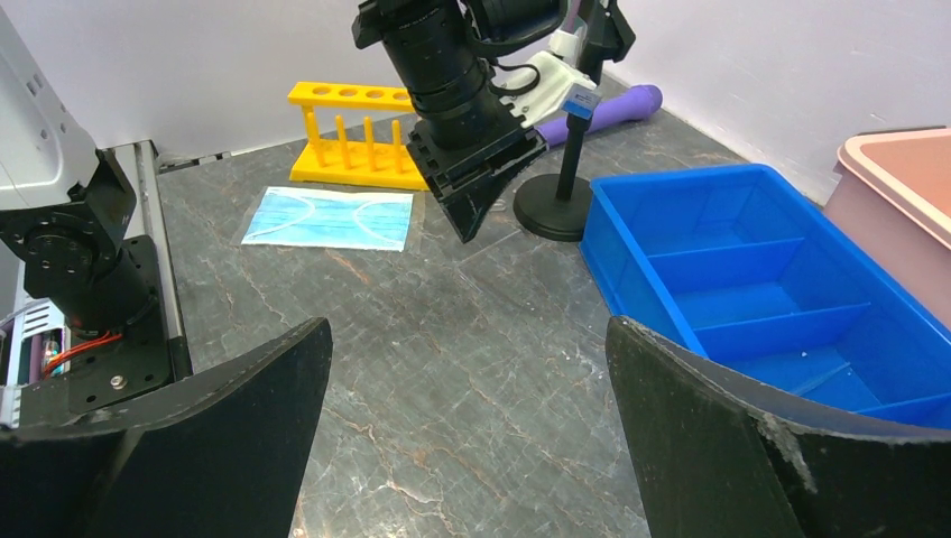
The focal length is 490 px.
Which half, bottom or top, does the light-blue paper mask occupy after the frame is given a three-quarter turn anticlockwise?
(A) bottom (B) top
(B) top

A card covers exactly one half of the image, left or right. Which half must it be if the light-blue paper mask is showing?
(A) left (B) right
(B) right

